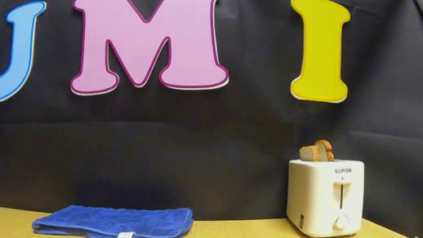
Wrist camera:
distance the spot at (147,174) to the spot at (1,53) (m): 0.578
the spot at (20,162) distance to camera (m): 0.590
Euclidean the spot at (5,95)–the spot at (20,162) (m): 0.225
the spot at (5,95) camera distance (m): 0.554
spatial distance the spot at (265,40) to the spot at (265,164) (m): 0.346
